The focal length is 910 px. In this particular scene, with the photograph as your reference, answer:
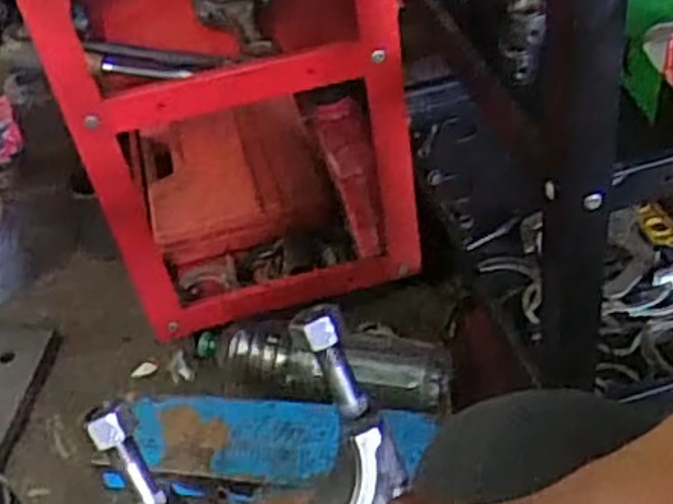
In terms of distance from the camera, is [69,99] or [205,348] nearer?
[69,99]

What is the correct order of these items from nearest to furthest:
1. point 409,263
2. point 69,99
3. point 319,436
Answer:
point 69,99 → point 319,436 → point 409,263

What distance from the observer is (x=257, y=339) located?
1074 millimetres

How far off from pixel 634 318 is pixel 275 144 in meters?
0.541

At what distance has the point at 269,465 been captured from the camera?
99.5 centimetres

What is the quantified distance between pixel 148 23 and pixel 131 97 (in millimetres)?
306

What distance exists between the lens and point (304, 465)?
1001mm

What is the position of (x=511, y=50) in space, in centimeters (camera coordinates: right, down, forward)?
(17.1, -19.7, 89.3)

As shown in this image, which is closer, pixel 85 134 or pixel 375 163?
pixel 85 134

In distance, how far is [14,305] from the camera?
122.5cm

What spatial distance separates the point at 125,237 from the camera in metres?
1.058

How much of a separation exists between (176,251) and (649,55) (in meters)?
0.636

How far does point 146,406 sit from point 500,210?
532 mm

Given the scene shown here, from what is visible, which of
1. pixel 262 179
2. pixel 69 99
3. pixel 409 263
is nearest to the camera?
pixel 69 99

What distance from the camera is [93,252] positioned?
1358 millimetres

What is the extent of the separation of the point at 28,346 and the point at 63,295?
0.084 m

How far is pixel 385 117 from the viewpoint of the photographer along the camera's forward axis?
1.023 m

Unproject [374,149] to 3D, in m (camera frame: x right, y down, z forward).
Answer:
(0.044, -0.118, 1.050)

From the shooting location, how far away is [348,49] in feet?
3.041

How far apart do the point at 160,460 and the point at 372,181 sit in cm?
39.9

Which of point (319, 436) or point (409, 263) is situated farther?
point (409, 263)

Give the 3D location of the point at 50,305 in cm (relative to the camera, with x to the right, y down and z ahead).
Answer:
(-39.3, 7.4, 125.8)

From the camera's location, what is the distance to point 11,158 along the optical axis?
1529 millimetres
